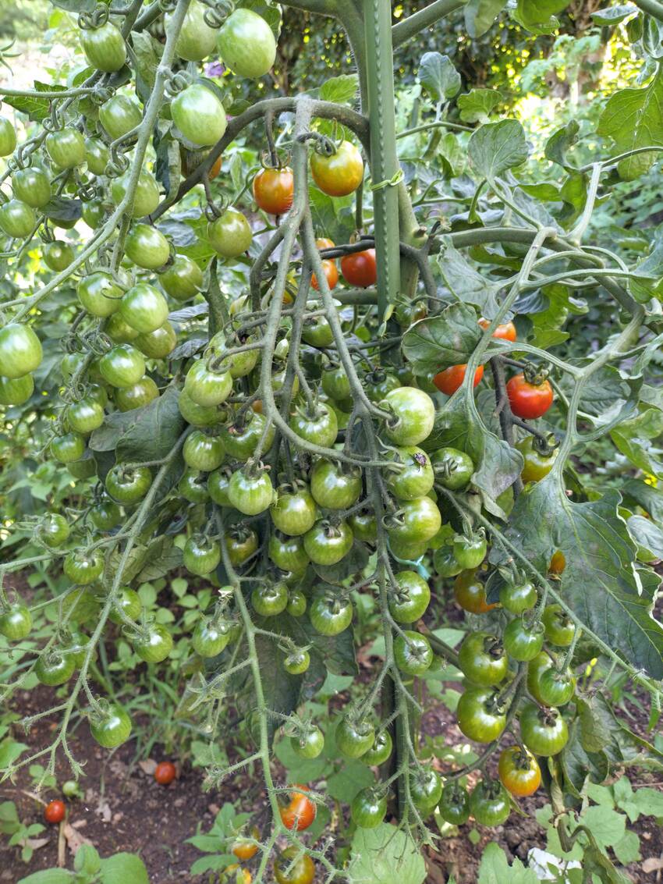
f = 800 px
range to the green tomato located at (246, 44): 13.7 inches
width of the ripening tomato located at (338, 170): 1.0 inches
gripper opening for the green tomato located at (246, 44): 1.0 inches
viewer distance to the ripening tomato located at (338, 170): 17.4 inches
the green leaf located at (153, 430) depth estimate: 16.9 inches
